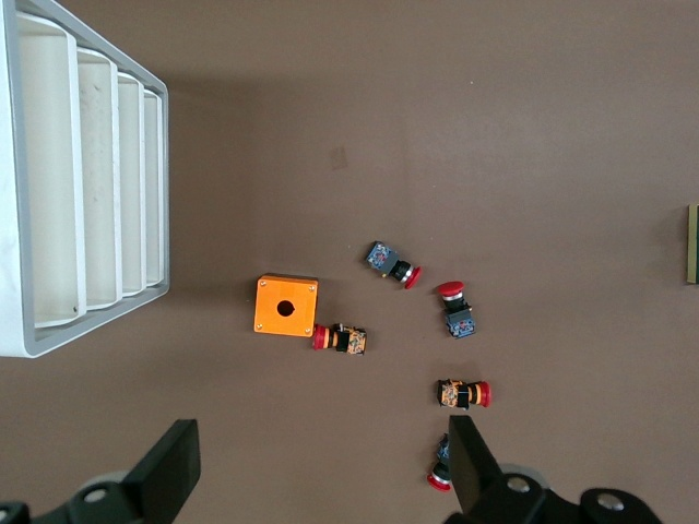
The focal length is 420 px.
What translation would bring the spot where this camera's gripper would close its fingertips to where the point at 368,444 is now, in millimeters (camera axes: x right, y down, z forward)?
(35, 214, 489)

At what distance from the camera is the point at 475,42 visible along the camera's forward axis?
582mm

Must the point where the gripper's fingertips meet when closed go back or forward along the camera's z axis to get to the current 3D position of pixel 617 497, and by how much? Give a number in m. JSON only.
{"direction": "back", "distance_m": 0.069}

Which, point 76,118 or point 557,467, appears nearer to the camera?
point 76,118

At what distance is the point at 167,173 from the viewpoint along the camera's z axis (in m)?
0.582

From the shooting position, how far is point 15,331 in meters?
0.322

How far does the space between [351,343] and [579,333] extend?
0.355 meters

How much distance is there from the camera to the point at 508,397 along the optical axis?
656 mm

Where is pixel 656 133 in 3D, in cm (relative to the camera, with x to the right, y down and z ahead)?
(44.5, -19.5, 61.3)

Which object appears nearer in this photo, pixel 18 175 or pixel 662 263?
pixel 18 175

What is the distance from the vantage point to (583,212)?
2.044 feet

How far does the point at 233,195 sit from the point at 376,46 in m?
0.285

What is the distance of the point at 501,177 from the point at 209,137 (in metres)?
0.417

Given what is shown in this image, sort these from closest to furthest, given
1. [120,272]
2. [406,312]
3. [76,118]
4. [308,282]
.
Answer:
[76,118]
[120,272]
[308,282]
[406,312]

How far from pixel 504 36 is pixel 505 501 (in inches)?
25.09

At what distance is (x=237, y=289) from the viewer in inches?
24.02

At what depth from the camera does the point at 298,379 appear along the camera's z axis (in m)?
0.633

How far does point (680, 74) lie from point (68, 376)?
0.988m

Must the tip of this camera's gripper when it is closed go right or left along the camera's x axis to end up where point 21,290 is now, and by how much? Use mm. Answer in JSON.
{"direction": "left", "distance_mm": 242}

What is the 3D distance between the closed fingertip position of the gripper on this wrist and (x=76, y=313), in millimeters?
334

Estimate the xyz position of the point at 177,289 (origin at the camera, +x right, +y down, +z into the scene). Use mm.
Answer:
(-252, 33, 605)

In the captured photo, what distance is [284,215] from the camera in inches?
23.60

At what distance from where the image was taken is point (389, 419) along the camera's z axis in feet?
2.130

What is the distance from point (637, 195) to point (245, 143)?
577 mm

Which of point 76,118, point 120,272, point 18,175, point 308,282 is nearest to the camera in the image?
point 18,175

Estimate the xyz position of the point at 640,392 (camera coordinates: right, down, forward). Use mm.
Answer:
(458, 200, 667)
